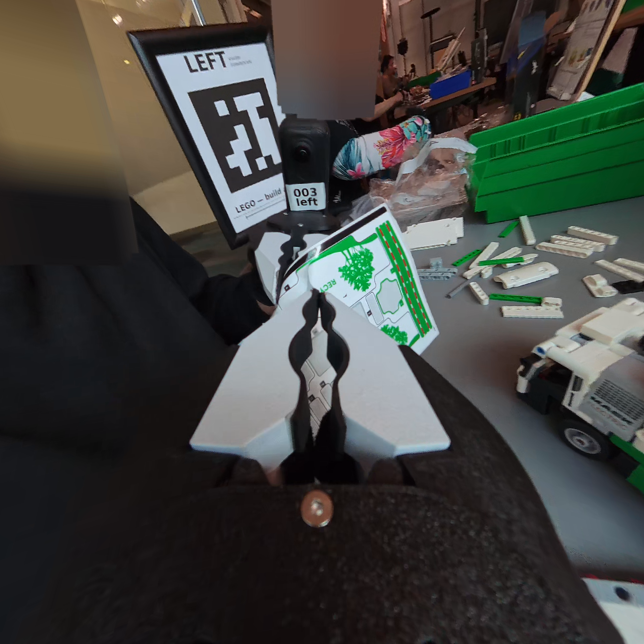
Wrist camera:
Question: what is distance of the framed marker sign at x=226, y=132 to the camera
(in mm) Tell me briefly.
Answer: 470 millimeters or so.

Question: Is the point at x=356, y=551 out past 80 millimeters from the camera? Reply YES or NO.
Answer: NO

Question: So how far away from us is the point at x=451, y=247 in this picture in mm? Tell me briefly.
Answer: Roughly 431 millimeters.

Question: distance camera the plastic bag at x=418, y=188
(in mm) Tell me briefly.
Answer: I'd say 502 millimeters.

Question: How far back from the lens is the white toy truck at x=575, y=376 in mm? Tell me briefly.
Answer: Maybe 155 millimeters.

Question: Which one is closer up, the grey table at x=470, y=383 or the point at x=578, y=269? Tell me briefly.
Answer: The grey table at x=470, y=383.

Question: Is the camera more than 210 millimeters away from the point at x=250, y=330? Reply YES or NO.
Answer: YES

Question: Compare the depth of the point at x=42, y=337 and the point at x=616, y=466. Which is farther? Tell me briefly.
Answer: I think the point at x=42, y=337.

